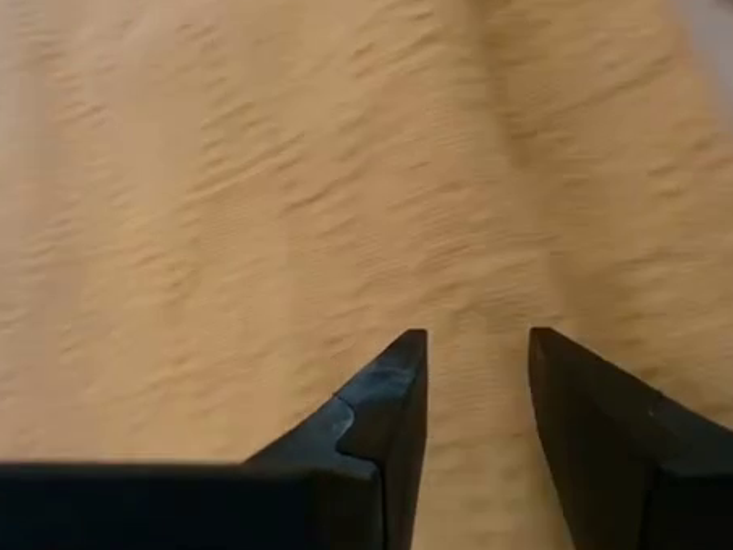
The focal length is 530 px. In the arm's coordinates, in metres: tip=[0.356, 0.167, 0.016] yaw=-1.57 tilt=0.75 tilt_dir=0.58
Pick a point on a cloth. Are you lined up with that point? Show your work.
Cloth: at (470, 343)
Spot straight below the gripper: (504, 357)
Gap right in the picture: about -0.008 m
Gap up in the picture: about 0.003 m
Picture right, in the arm's axes = (cos(yaw), sin(yaw)) = (cos(-1.57), sin(-1.57)) = (0.001, -1.000)
Picture up, in the arm's axes = (-sin(yaw), cos(yaw)) = (1.000, 0.001)
Move = gap right * picture right + gap up * picture up = -0.008 * (0.001, -1.000) + 0.003 * (1.000, 0.001) = (0.003, 0.008) m
Goal = tip + move = (0.356, 0.167) + (0.003, 0.008) = (0.359, 0.175) m
Distance to move = sqrt(0.003^2 + 0.008^2) = 0.009 m
Lined up (within 0.02 m)? 0.009 < 0.02, so yes
